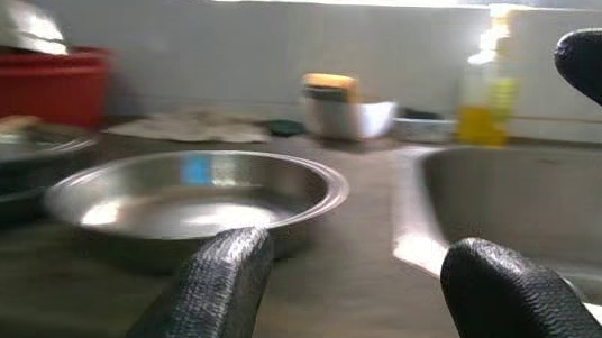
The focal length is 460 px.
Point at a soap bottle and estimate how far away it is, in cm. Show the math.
Position in the image: (489, 85)
Edge pixels: (482, 144), (498, 4)
Size in pixels = √((498 - 482)² + (144 - 4)²) = 141 px
Actual size ≈ 19.0 cm
Distance = focal length × actual size / size in pixels = 460 × 19.0 / 141 = 62.0 cm
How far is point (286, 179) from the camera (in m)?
0.38
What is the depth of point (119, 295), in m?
0.24
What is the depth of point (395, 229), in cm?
34.7
